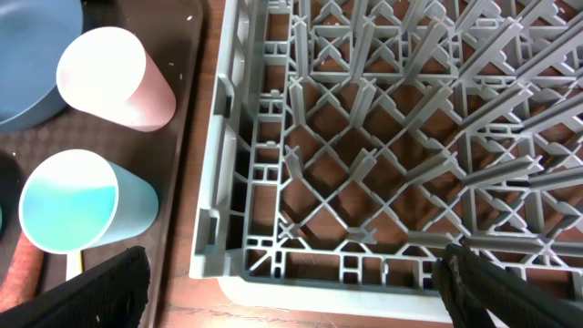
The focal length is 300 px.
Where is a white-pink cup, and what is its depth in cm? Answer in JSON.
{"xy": [112, 85], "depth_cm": 26.1}
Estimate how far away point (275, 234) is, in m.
0.269
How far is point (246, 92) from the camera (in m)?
0.263
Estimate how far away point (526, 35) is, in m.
0.290
